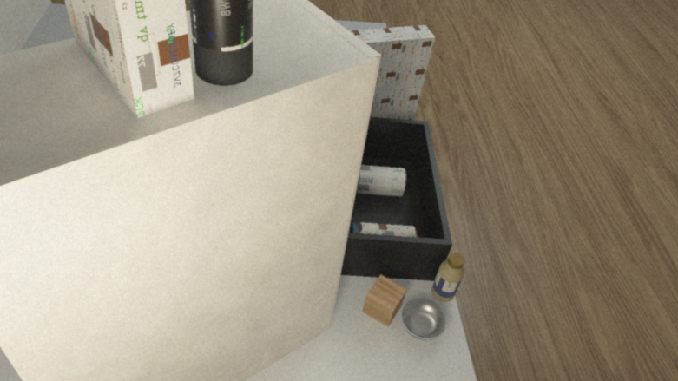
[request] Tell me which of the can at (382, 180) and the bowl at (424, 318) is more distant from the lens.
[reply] can
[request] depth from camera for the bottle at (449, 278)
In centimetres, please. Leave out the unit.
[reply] 105.2
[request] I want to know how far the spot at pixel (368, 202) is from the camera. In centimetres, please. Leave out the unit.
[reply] 127.3
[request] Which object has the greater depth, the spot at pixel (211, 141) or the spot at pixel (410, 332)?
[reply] spot at pixel (410, 332)
